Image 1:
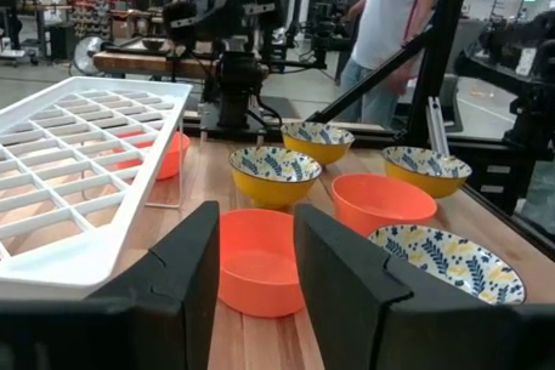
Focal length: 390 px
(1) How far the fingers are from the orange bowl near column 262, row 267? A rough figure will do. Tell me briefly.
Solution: The gap is 295 millimeters.
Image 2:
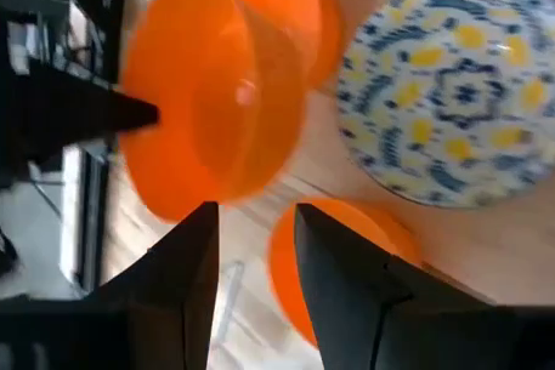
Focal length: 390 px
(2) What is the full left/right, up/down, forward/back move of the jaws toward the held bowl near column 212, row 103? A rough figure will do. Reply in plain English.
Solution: 19 millimeters left, 5 millimeters up and 131 millimeters forward in the hand's frame.
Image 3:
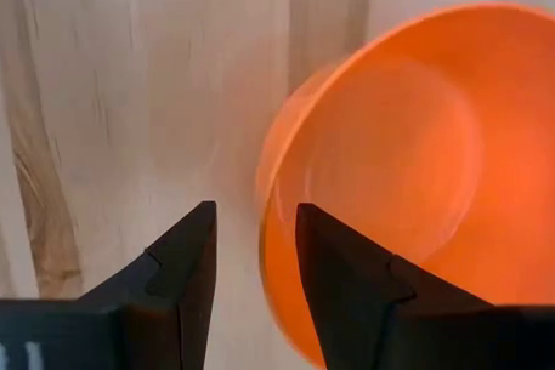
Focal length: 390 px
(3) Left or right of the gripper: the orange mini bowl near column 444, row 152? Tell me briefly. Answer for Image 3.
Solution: Right for the orange mini bowl near column 444, row 152.
